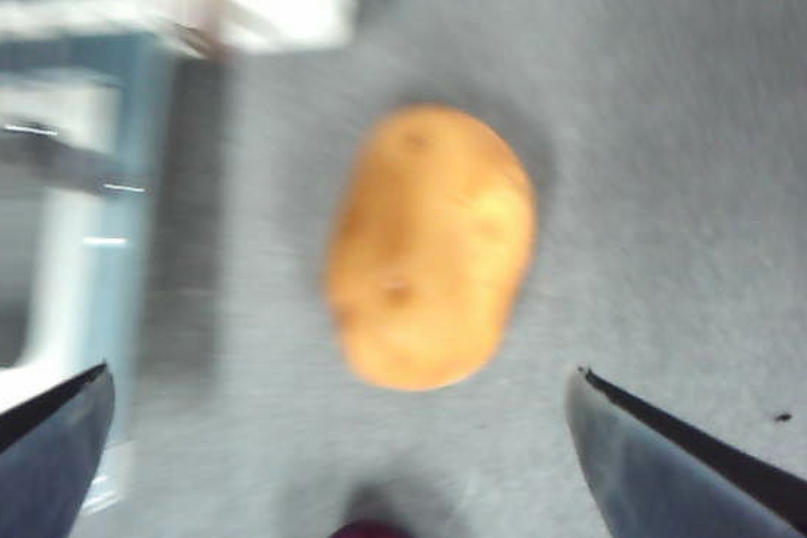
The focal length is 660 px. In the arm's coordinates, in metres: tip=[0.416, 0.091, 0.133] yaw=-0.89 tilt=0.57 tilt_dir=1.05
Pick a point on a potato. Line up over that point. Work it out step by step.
Potato: pixel (429, 249)
Spot straight below the gripper: (400, 374)
Error right in the image ≈ 0.010 m
Error up in the image ≈ 0.037 m
Image right, in the arm's axes = (cos(yaw), sin(yaw)) = (cos(-0.89), sin(-0.89)) = (0.629, -0.777)
Image up, in the arm's axes = (-sin(yaw), cos(yaw)) = (0.777, 0.629)
Move = error right × image right + error up × image up = 0.010 × (0.629, -0.777) + 0.037 × (0.777, 0.629) = (0.035, 0.016) m
Goal = tip + move = (0.416, 0.091) + (0.035, 0.016) = (0.451, 0.107) m
Length of the move = √(0.035² + 0.016²) = 0.038 m
Lined up before the move (within 0.02 m)? 0.038 ≥ 0.02, so no
